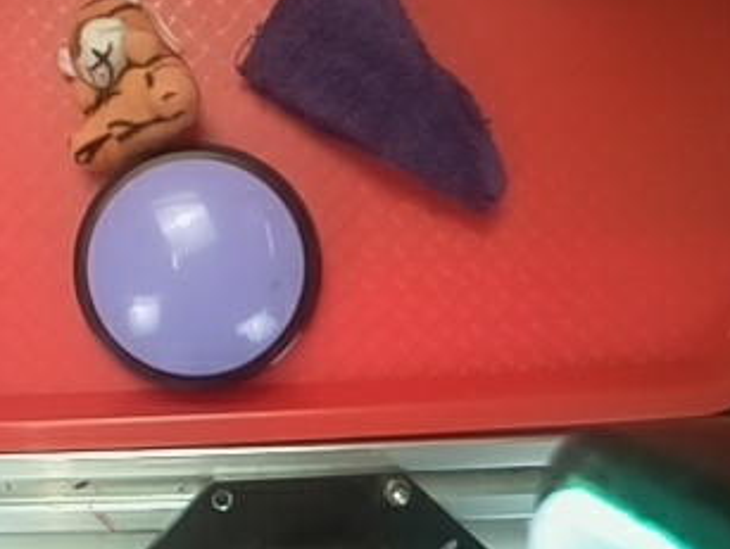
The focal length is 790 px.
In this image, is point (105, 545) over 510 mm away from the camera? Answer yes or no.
no
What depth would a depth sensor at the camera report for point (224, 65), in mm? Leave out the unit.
281
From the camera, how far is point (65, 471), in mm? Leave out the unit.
264
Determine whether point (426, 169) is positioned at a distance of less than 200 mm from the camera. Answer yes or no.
no
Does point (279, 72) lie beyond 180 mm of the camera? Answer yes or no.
yes
